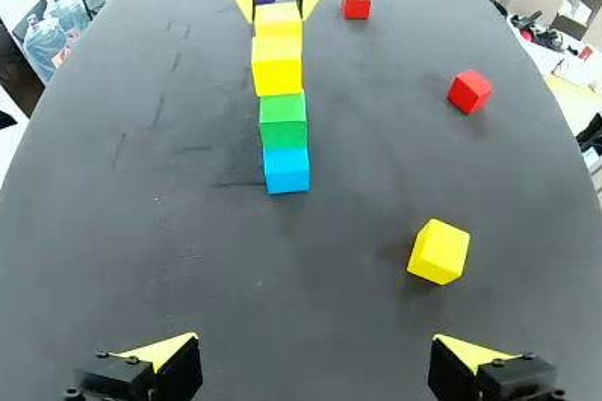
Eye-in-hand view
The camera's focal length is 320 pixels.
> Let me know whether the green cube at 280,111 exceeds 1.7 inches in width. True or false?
false
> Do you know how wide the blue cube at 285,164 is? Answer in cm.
roughly 3.0 centimeters
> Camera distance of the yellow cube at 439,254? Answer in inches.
roughly 7.5 inches
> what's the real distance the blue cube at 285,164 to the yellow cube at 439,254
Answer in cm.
roughly 11.8 centimeters
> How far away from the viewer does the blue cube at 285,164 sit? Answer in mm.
roughly 213 millimeters
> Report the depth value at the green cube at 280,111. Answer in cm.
roughly 19.2 centimeters
